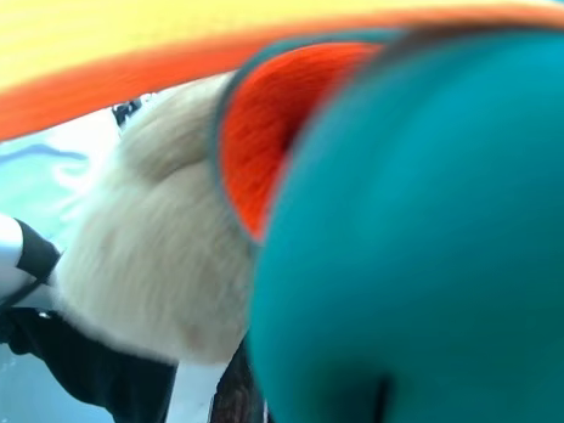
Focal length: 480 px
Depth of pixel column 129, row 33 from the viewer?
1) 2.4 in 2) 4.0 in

1) 2.4 in

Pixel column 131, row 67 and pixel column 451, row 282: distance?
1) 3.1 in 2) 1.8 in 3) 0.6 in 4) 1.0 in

2) 1.8 in

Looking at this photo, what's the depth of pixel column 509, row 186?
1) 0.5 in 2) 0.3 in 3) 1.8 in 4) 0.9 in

3) 1.8 in

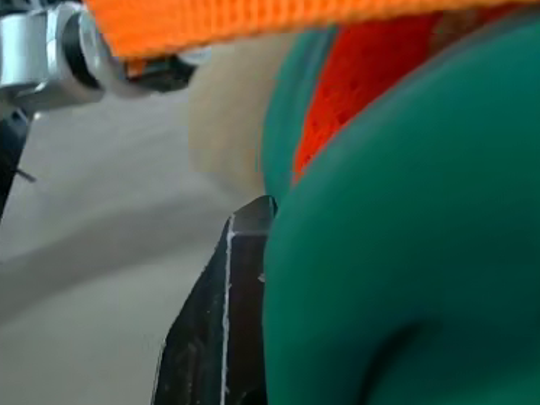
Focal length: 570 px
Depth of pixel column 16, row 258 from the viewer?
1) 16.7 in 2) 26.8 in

1) 16.7 in

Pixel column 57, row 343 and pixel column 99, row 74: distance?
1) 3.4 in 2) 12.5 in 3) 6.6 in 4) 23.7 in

3) 6.6 in

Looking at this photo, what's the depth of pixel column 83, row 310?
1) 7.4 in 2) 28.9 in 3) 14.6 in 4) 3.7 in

3) 14.6 in

